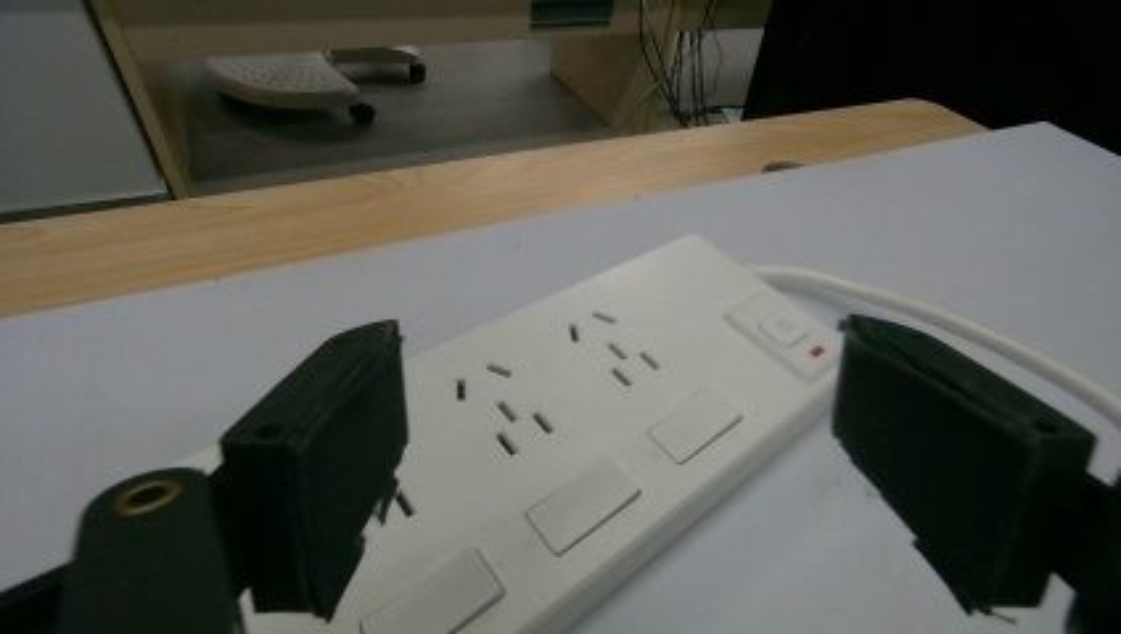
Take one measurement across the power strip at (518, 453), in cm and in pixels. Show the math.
True size ≈ 8.7 cm
Edges: (433, 350), (623, 580)
Size in the image = √((623 − 433)² + (580 − 350)²) = 298 px
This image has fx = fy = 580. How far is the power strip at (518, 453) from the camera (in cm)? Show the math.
Distance = focal length × true size ÷ size in the image = 580 × 8.7 ÷ 298 = 16.9 cm
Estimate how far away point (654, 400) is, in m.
0.177
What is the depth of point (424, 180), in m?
0.334
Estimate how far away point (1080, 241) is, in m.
0.326
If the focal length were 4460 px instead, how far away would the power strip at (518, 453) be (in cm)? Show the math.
Distance = focal length × true size ÷ size in the image = 4460 × 8.7 ÷ 298 = 130.2 cm
